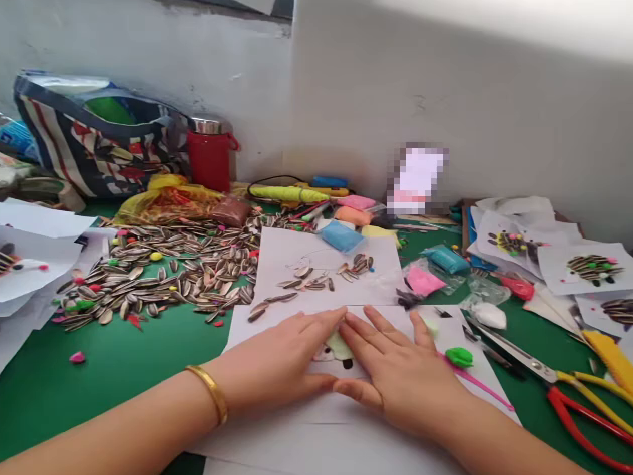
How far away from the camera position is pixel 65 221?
0.419 meters

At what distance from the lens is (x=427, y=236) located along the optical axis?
0.569m

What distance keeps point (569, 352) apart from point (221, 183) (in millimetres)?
628

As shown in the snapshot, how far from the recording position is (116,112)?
0.447 meters

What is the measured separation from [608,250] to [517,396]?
1.154ft

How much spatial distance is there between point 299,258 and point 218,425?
0.259m

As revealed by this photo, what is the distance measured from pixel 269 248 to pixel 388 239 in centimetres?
18.9

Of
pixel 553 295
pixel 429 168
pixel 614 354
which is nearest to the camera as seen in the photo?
pixel 614 354

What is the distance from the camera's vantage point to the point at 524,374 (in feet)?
1.176

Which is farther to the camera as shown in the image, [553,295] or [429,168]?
[429,168]

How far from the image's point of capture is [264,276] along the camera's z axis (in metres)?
0.429

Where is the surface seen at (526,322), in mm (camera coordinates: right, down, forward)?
(306, 164, 442)

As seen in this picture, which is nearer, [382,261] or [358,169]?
[382,261]

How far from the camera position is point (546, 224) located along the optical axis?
22.00 inches

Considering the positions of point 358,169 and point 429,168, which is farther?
point 358,169

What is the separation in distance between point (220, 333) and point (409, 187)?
0.447 m

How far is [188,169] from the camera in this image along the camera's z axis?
1.891 feet

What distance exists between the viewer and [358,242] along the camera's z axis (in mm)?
495

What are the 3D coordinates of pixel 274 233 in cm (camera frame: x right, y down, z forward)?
(-5.9, -0.8, 46.8)

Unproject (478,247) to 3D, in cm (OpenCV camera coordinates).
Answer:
(27.6, 2.3, 52.1)

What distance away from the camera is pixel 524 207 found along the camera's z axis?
22.22 inches

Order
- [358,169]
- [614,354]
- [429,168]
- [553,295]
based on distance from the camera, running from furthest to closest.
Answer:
[358,169] → [429,168] → [553,295] → [614,354]

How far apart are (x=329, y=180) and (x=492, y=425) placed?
0.507 metres
